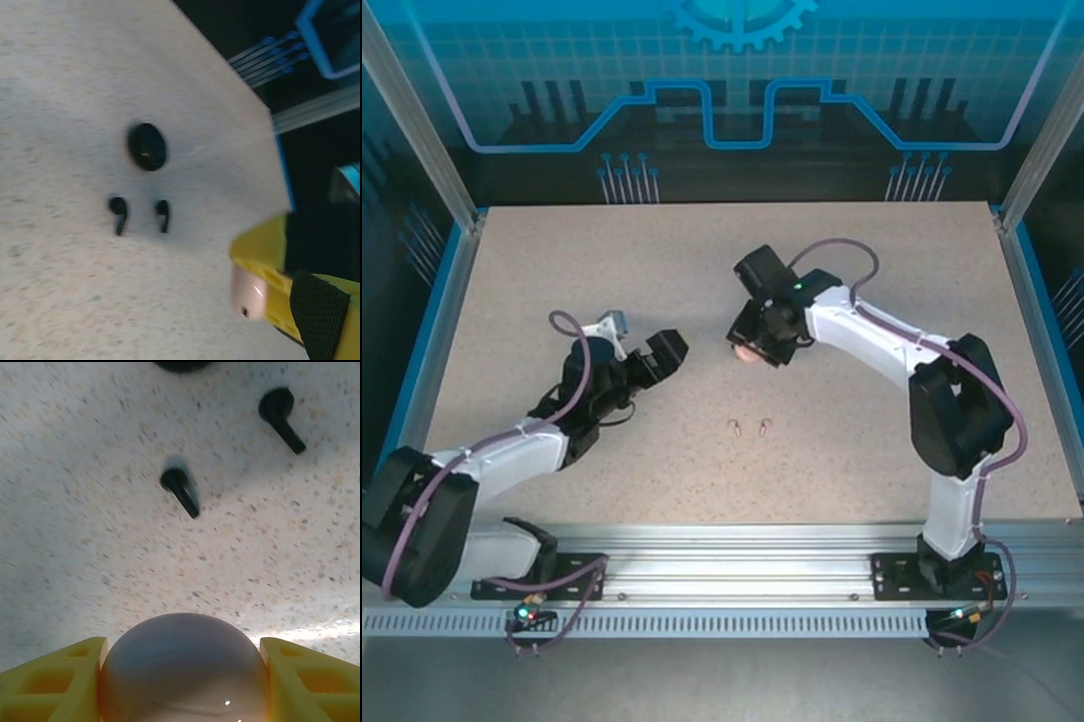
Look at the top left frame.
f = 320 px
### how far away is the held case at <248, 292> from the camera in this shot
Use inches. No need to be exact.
7 inches.

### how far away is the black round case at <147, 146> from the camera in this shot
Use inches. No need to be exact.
12 inches.

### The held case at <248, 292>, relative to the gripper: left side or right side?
Right.

